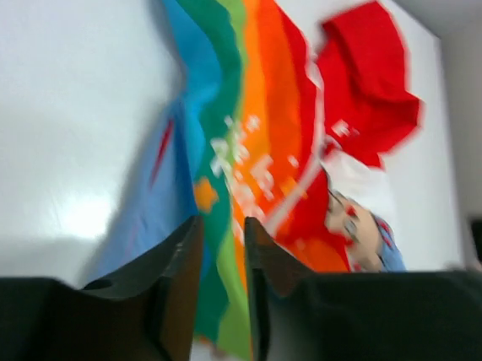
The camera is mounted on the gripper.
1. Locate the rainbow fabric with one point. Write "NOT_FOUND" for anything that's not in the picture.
(246,141)
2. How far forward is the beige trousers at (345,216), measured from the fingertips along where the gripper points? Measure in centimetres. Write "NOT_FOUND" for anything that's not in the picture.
NOT_FOUND
